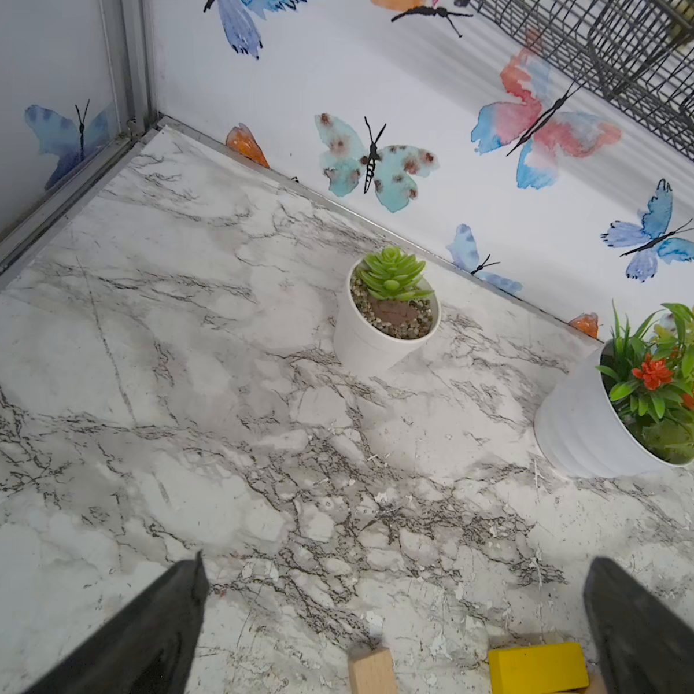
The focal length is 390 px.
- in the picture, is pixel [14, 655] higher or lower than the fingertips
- lower
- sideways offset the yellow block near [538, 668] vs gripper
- 4.9 inches to the right
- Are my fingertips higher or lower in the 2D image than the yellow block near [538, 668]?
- higher
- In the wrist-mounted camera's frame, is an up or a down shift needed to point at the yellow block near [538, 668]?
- down
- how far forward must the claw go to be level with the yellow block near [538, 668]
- approx. 4.5 inches
